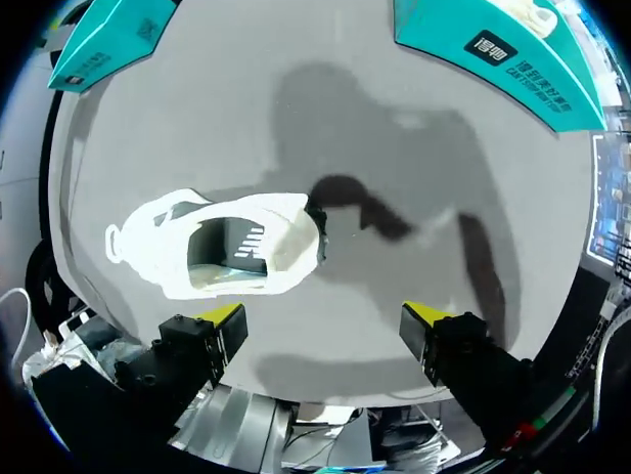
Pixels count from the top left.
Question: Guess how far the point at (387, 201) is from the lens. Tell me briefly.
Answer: Somewhere near 9.3 in.

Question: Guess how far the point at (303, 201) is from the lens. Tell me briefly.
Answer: 9.2 in.

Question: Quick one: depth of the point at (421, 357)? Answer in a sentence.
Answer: Its depth is about 3.0 in.

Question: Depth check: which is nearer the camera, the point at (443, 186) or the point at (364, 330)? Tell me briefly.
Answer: The point at (443, 186), I think.

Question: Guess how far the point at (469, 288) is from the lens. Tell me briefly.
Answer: Estimated at 10.1 in.

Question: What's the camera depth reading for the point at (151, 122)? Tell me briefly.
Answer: About 8.8 in.

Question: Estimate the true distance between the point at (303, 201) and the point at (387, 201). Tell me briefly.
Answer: Straight line: 3.8 in.

